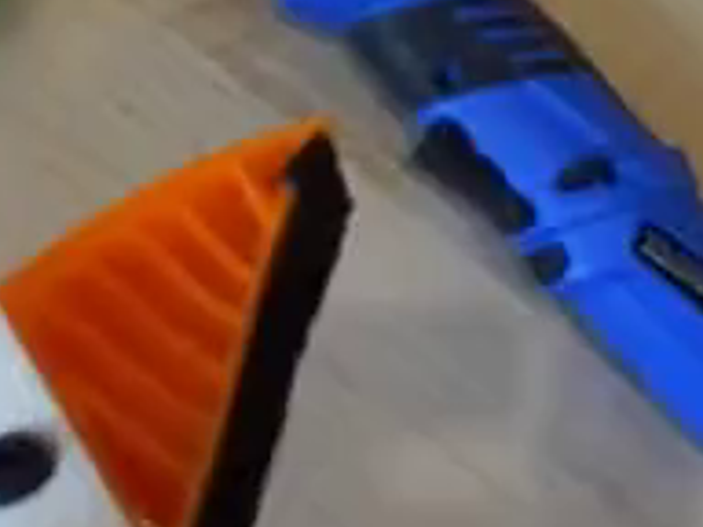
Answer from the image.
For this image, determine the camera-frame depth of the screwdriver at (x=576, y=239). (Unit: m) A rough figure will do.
0.34 m.
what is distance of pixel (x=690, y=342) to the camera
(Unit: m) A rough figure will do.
Roughly 0.35 m.
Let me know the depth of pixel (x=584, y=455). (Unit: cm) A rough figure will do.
It's roughly 38 cm from the lens.
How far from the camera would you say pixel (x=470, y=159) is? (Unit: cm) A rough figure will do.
Depth: 34 cm.
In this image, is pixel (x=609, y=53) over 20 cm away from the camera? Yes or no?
Yes.
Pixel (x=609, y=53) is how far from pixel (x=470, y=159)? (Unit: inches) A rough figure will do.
Looks like 3 in.
